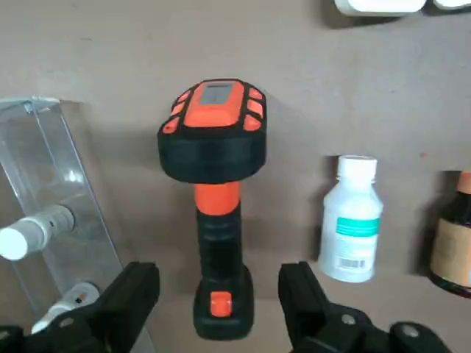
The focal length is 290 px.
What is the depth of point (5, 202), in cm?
27.6
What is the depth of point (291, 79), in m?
0.238
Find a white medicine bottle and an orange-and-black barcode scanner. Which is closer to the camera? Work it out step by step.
White medicine bottle: at (353, 220), depth ≈ 21.9 cm
Orange-and-black barcode scanner: at (215, 191), depth ≈ 18.0 cm
Depths: 18.0 < 21.9
Closer to the camera: orange-and-black barcode scanner
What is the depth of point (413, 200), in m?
0.255
